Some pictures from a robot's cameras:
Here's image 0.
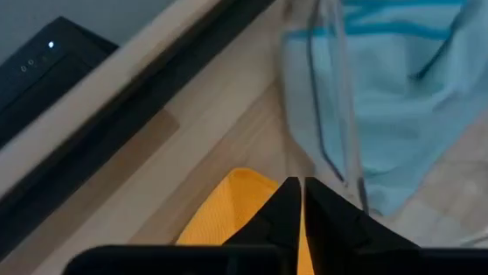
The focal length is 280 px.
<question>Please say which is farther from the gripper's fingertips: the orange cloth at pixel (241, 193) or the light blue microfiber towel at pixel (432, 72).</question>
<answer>The light blue microfiber towel.</answer>
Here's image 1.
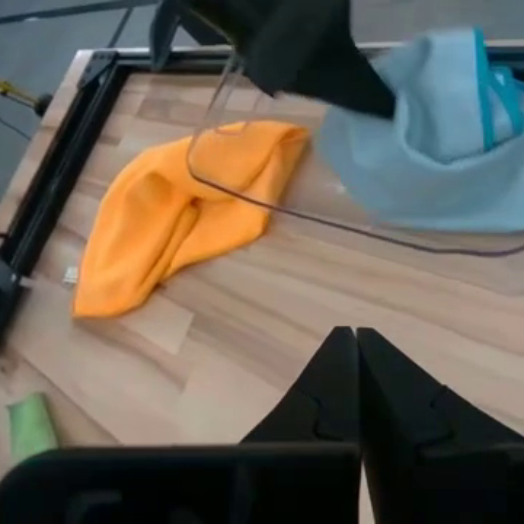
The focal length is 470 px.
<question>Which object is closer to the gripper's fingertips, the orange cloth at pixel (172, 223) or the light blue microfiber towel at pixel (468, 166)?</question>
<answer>The light blue microfiber towel.</answer>
